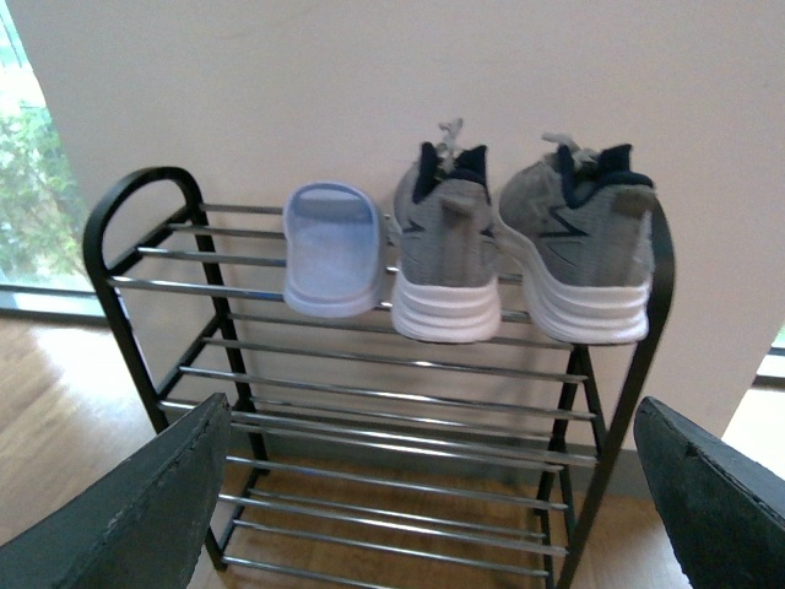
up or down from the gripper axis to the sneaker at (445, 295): Down
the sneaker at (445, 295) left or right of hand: Right
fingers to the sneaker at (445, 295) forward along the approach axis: 0.231m
